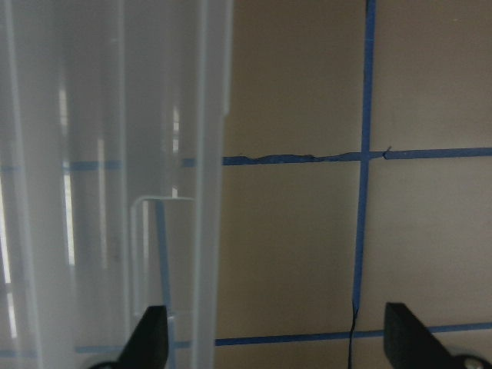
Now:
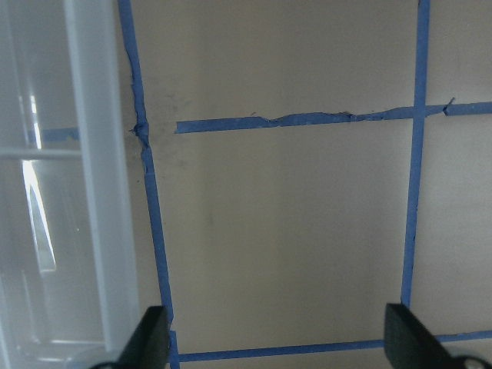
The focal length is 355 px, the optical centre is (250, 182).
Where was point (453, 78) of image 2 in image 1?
[389, 132]
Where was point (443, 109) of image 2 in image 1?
[383, 154]
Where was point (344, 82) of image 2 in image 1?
[308, 133]
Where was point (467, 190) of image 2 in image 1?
[402, 215]
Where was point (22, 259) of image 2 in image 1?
[53, 261]
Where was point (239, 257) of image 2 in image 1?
[226, 263]
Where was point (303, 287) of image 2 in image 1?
[275, 288]
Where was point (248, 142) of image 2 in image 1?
[236, 175]
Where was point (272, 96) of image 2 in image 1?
[255, 141]
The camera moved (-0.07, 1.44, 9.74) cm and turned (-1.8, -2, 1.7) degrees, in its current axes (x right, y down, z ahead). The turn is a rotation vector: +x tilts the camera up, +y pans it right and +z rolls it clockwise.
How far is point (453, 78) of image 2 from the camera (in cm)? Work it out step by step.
In image 1: (389, 132)
Lens distortion: small
Without the rotation = (389, 132) rotated by (1.8, 2, -1.7) degrees = (403, 115)
Parallax in x = 403 - 453 = -50 px
Pixels from centre = 403 - 250 = 153 px
Depth = (focal length · move right - pixels from centre · move ahead) / parallax = (355 · (-0.07) - 153 · 9.74) / (-50) = (-24.85 - 1490.22) / (-50) = -1515.07 / (-50) = 30.3 cm
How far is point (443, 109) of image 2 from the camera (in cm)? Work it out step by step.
In image 1: (383, 154)
Lens distortion: small
Without the rotation = (383, 154) rotated by (1.8, 2, -1.7) degrees = (397, 138)
Parallax in x = 397 - 443 = -46 px
Pixels from centre = 397 - 250 = 147 px
Depth = (focal length · move right - pixels from centre · move ahead) / parallax = (355 · (-0.07) - 147 · 9.74) / (-46) = (-24.85 - 1431.78) / (-46) = -1456.63 / (-46) = 31.7 cm
